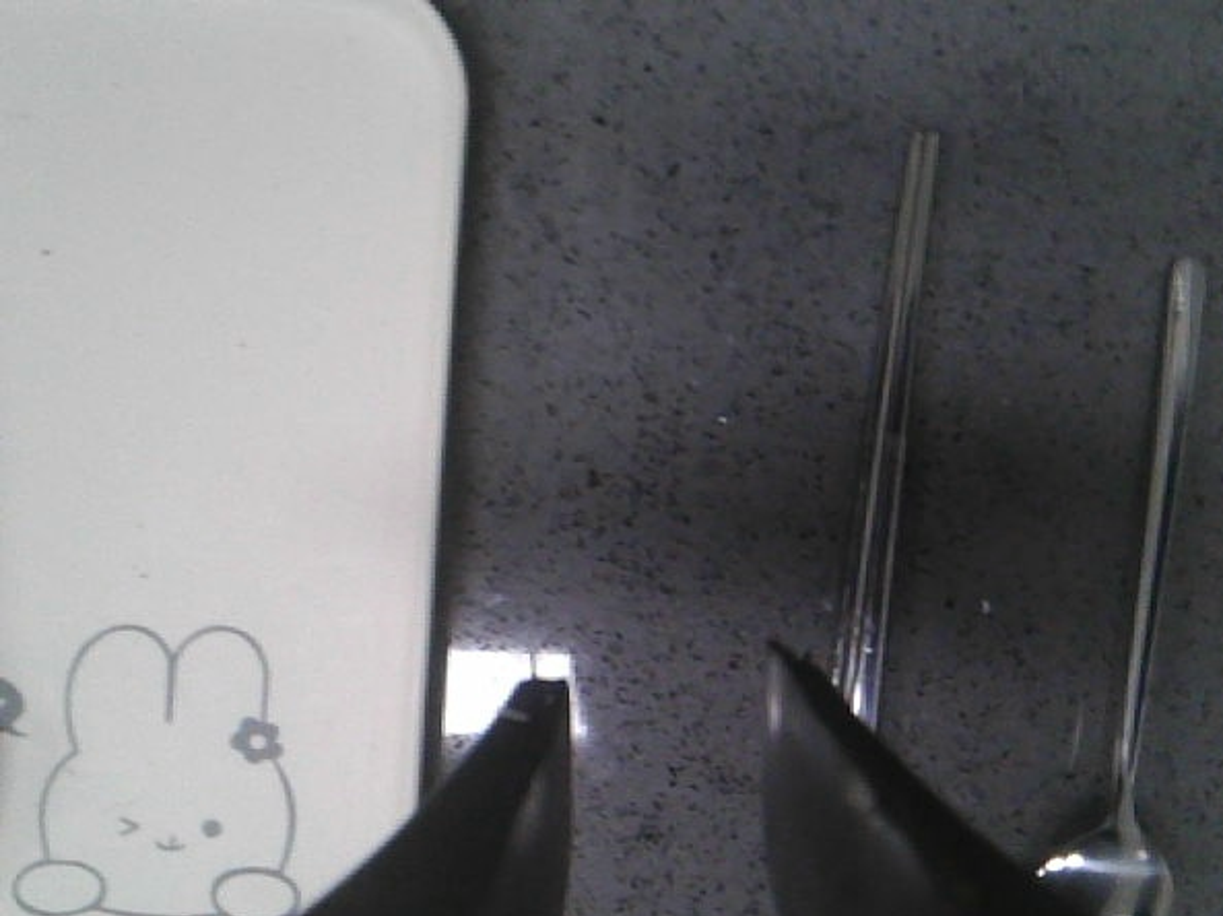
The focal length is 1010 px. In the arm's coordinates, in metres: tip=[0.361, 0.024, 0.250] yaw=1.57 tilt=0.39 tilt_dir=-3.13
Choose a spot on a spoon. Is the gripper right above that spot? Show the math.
Spoon: at (1106, 871)
Going straight down, the gripper lands at: (677, 617)
Offset right in the image ≈ 0.104 m
Offset up in the image ≈ -0.065 m
Image right, in the arm's axes = (cos(yaw), sin(yaw)) = (cos(1.57), sin(1.57)) = (0.001, 1.000)
Image up, in the arm's axes = (-sin(yaw), cos(yaw)) = (-1.000, 0.001)
Move = offset right × image right + offset up × image up = 0.104 × (0.001, 1.000) + (-0.065) × (-1.000, 0.001) = (0.065, 0.104) m
New position = tip + move = (0.361, 0.024) + (0.065, 0.104) = (0.426, 0.128) m
Distance to move = √(0.065² + 0.104²) = 0.123 m
Lined up (within 0.02 m)? 0.123 ≥ 0.02, so no
